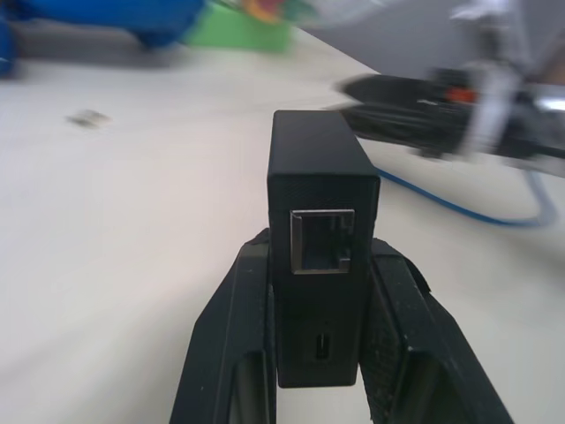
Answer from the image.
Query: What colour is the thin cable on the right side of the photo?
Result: The thin cable is blue.
Query: What distance separates the point at (x=314, y=169) from the camera in millimeters?
Result: about 66 millimeters
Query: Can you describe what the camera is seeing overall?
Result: A gripper's dark fingers are holding up a black rectangular block-like object with a square opening in its face. Behind it is a pale surface, out of focus, with blurry blue and green things at the top left and some dark equipment at the top right.
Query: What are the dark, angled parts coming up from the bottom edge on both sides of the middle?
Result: They are the fingers of the gripper.
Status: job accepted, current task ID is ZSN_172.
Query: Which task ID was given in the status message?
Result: ZSN_172
Query: For this image, determine the depth of the point at (x=323, y=266). I need it in millimeters.
Result: about 70 millimeters
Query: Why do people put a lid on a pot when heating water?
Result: A lid keeps the heat in, so the water boils sooner.
